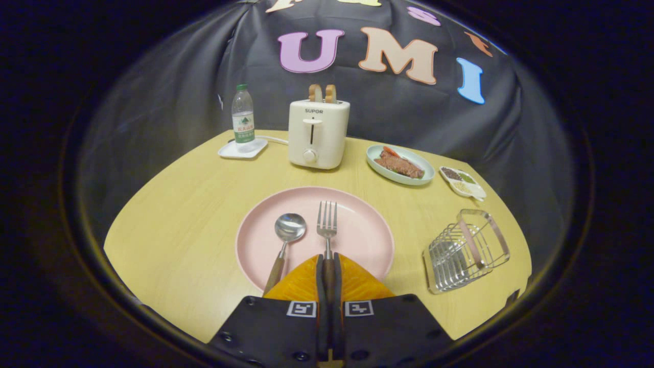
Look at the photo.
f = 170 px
distance from camera to the white toaster at (318,134)? Reply in plain English.

The depth is 0.329 metres.

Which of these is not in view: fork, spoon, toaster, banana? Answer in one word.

Banana

Tell me how far into the scene the pink plate at (368,239) sits, measured from the camera. Reply in plain English.

Roughly 0.233 metres from the viewpoint.

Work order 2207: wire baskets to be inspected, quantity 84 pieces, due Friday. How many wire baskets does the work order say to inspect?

84 pieces

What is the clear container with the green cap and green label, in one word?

Bottle

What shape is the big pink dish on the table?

Round

